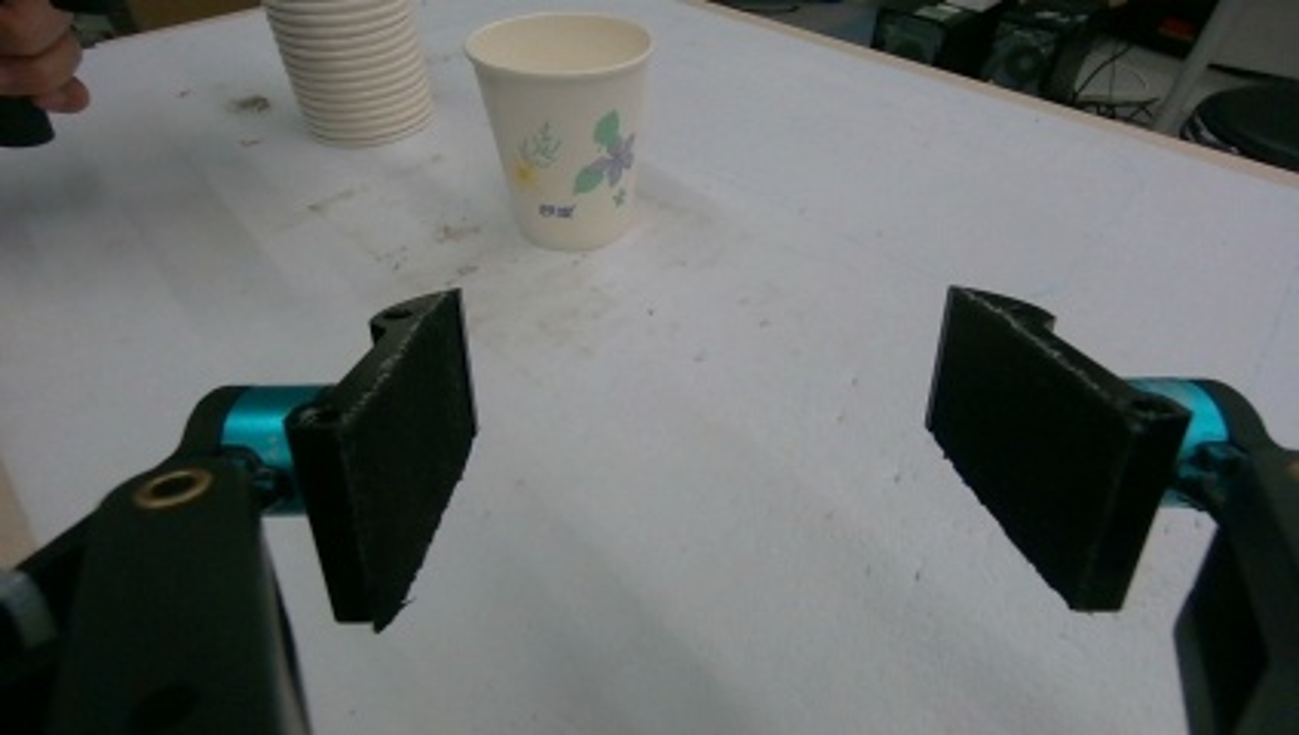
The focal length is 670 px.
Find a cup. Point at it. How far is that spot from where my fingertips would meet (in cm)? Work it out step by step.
Where the fingertips would meet: at (701, 405), depth: about 11.2 cm
Cup: at (350, 44), depth: about 33.6 cm
Forward = object depth - fingertip depth = 33.6 - 11.2 = 22.4 cm
Right of the fingertips: about -16.0 cm
Down from the fingertips: about -17.0 cm
Distance = sqrt(forward^2 + right^2 + down^2) = sqrt(22.4^2 + (-16.0)^2 + (-17.0)^2) = 32.4 cm
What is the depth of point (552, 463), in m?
0.211
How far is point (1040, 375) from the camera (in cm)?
8.3
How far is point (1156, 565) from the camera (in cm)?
18.7
